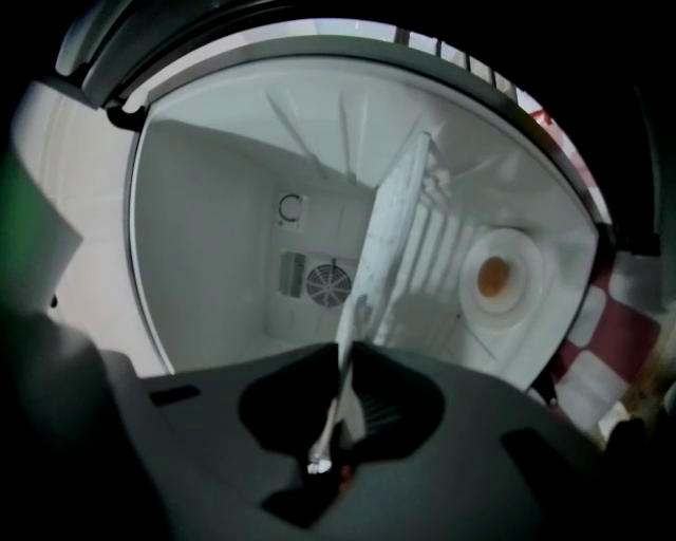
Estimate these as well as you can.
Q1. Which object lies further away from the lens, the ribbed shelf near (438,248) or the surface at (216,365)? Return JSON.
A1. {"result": "ribbed shelf near (438,248)"}

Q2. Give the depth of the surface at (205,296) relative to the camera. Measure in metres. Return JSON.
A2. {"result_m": 0.155}

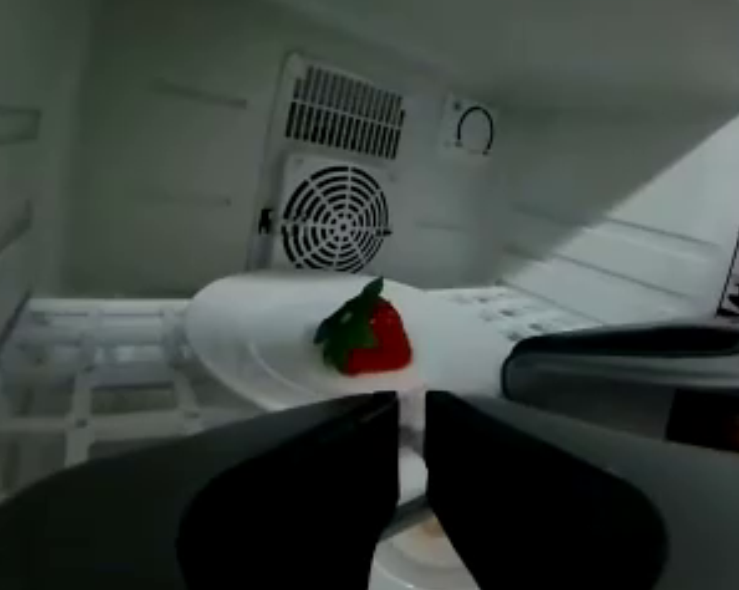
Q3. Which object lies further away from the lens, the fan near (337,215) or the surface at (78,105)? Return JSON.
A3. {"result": "fan near (337,215)"}

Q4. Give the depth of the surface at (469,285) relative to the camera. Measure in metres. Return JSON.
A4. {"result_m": 0.351}

